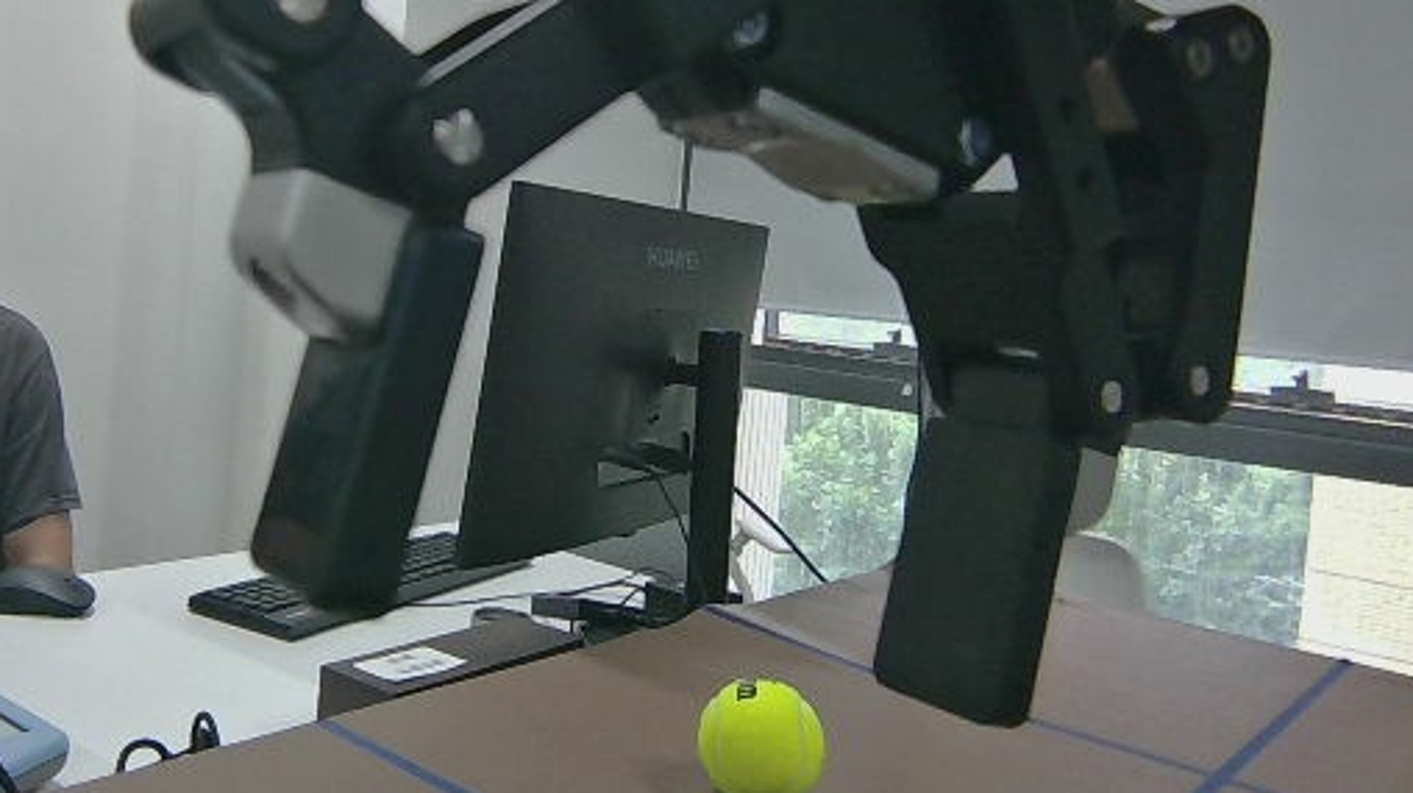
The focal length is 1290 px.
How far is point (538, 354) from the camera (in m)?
1.07
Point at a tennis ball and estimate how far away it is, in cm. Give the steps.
Pixel: (760, 738)
Edges: (699, 744), (824, 744)
Size in the image = 824 - 699 = 125 px
Real size ≈ 6.7 cm
Distance = focal length · real size / size in the image = 1290 · 6.7 / 125 = 69.1 cm
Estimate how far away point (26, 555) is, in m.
1.49
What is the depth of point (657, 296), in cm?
123.3
